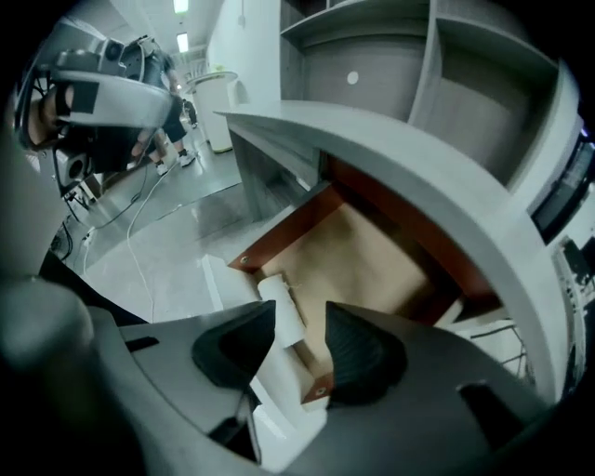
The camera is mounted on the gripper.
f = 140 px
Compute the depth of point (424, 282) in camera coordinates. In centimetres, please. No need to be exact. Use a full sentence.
Point (424, 282) is at a depth of 12 centimetres.
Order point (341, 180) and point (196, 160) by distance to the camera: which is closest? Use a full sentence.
Point (341, 180) and point (196, 160) differ in depth, and the closer of them is point (341, 180).
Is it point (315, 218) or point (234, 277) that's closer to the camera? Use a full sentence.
Checking point (315, 218) against point (234, 277), the one with less depth is point (234, 277).
